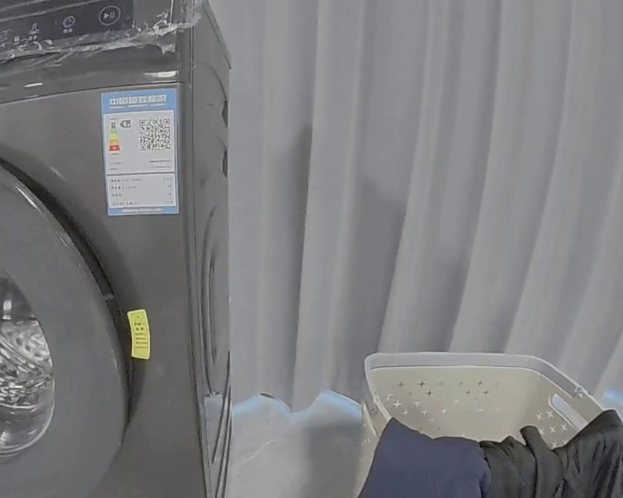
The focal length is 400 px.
<question>how far apart point (399,5) and point (618,293)
Use cm.</question>
<answer>102.0</answer>
<question>Pick the nearer of point (618,293) and point (50,443).</question>
<answer>point (50,443)</answer>
<question>In terms of distance from the camera, by what margin does point (337,191) exceed point (37,255)? Use cm.</question>
<answer>65.6</answer>
<question>Compute the depth of point (420,348) in camera coordinates. Use cm.</question>
<answer>105.4</answer>
<question>How far is point (37,255) from point (337,191)? Use cm.</question>
<answer>73.4</answer>
<question>In this image, is point (399,5) over 50 centimeters away from the camera?</question>
<answer>yes</answer>
